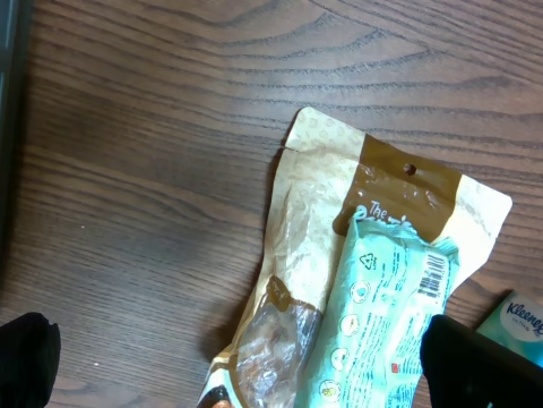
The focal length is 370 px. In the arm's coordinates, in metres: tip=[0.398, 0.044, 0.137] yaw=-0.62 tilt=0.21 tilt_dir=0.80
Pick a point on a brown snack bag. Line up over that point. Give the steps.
Brown snack bag: at (318, 261)
Spot straight below the gripper: (220, 201)
Gap right in the picture: about 0.056 m
Gap up in the picture: about -0.027 m
Picture right, in the arm's axes = (cos(yaw), sin(yaw)) = (cos(-0.62), sin(-0.62)) = (0.814, -0.581)
Picture up, in the arm's axes = (-sin(yaw), cos(yaw)) = (0.581, 0.814)
Move = gap right * picture right + gap up * picture up = 0.056 * (0.814, -0.581) + (-0.027) * (0.581, 0.814) = (0.030, -0.055) m
New position = tip + move = (0.398, 0.044) + (0.030, -0.055) = (0.428, -0.011) m
Distance to move = sqrt(0.030^2 + (-0.055)^2) = 0.063 m
Lined up before the move (within 0.02 m)? 0.063 >= 0.02, so no
